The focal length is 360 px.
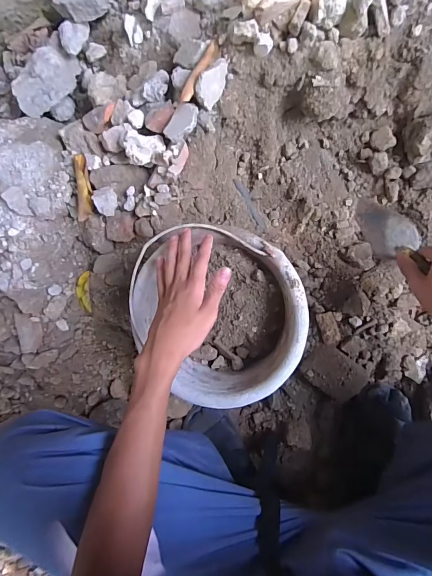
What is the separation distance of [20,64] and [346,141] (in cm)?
62.2

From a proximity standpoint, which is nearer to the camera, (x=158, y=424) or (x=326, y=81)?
(x=158, y=424)

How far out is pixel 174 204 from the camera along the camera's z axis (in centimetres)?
59.9

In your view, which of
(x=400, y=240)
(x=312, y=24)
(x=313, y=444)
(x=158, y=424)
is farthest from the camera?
(x=313, y=444)

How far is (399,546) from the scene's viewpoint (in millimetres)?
406

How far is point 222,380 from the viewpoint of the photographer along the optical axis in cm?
53.8

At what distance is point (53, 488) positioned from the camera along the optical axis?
378mm

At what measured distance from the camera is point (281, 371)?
1.557ft

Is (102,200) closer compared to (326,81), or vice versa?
(326,81)

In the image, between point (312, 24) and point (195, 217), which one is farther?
point (195, 217)

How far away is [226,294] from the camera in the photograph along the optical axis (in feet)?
1.777

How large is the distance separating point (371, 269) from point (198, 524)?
1.505ft

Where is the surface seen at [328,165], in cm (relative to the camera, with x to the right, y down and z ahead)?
(19.7, -21.4, 62.2)

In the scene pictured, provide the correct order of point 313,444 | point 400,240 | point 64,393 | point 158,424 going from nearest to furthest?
point 158,424, point 400,240, point 313,444, point 64,393

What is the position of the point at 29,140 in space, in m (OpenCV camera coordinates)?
(-0.316, -0.250, 0.604)

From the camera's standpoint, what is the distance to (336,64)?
0.494 metres

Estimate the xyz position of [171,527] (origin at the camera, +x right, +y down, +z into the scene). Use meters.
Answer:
(-0.056, 0.300, 0.446)

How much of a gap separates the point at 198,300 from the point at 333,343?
30.7 cm

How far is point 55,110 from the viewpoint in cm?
65.2

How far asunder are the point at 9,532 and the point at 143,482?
0.142 metres

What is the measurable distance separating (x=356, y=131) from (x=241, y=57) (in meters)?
0.225

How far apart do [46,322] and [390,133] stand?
2.289 ft

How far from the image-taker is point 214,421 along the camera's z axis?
0.660 meters
